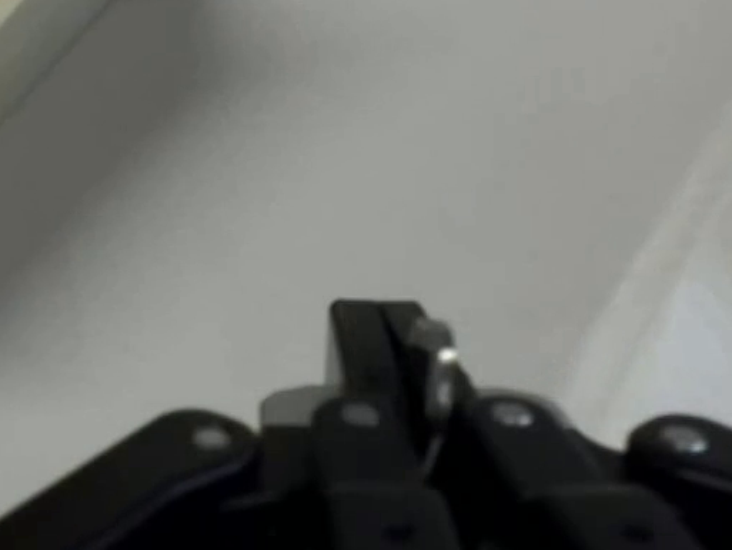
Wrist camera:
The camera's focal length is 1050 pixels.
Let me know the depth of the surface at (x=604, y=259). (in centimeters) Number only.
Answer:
27.3
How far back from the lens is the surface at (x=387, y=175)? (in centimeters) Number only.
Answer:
26.6
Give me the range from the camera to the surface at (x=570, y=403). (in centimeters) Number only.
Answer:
27.6
